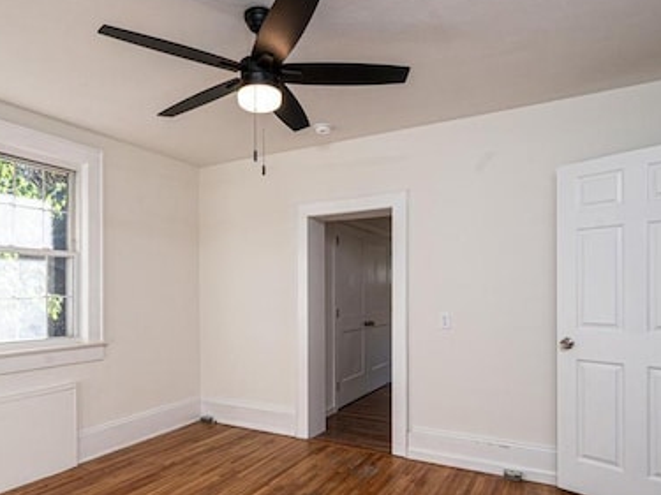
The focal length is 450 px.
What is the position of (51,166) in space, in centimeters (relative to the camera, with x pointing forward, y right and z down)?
(341, -213, -61)

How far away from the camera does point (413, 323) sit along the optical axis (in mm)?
3574

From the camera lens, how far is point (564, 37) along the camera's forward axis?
2498 millimetres

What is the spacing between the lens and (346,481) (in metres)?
2.98

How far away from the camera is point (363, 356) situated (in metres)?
5.60

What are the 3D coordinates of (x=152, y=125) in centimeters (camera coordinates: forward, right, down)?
(349, -137, -91)

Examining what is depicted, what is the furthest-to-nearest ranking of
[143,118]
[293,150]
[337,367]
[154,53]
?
[337,367] → [293,150] → [143,118] → [154,53]

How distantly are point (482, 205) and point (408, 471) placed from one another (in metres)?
2.01

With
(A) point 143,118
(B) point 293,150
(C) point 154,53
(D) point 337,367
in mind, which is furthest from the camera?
(D) point 337,367

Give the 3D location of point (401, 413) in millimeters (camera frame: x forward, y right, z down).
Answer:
(3505, 541, 1314)

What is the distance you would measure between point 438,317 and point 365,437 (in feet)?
4.37

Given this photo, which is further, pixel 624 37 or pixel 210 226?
pixel 210 226

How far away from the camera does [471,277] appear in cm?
341

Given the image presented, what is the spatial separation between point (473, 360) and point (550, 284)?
743 millimetres

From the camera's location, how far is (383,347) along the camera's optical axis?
6232 mm

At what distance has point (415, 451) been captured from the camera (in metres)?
3.43

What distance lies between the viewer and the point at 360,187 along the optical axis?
387cm

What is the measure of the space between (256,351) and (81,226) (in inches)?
72.7

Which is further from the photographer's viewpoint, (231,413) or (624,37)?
(231,413)

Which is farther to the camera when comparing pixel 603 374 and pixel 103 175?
pixel 103 175

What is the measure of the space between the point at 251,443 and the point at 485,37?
10.9ft

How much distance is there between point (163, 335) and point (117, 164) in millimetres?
1555

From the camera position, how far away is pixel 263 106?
211 centimetres
